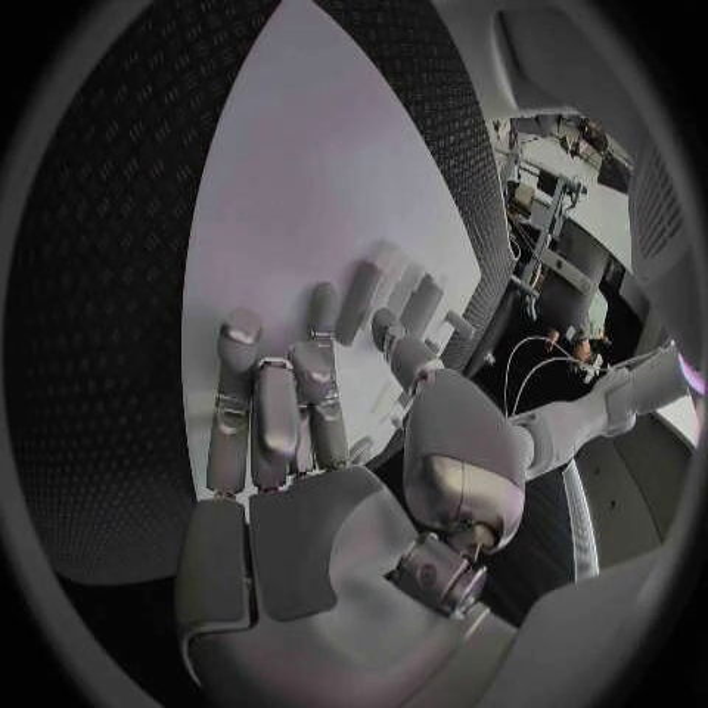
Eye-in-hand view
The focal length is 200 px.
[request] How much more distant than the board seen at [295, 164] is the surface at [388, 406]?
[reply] 22.6 centimeters
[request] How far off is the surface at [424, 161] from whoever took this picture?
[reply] 11.4 centimeters
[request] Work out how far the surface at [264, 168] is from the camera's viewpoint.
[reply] 6.8 centimeters
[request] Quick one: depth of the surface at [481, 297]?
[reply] 37.0 centimeters
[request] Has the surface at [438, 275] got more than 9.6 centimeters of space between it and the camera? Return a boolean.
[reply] true
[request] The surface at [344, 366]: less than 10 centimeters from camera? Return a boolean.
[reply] false
